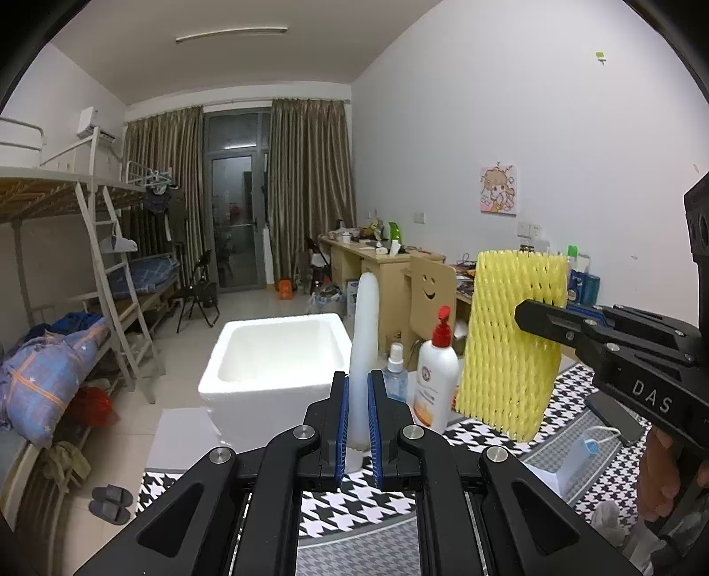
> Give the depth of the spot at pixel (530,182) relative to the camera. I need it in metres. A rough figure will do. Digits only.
1.16
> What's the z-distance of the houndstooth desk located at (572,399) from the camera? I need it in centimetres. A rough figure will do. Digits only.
41
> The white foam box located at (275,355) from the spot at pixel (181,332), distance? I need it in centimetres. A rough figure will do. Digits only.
260
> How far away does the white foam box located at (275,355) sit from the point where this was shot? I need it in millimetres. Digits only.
399
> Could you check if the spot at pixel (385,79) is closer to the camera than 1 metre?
no
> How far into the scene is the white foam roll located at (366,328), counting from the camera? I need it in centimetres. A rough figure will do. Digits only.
15
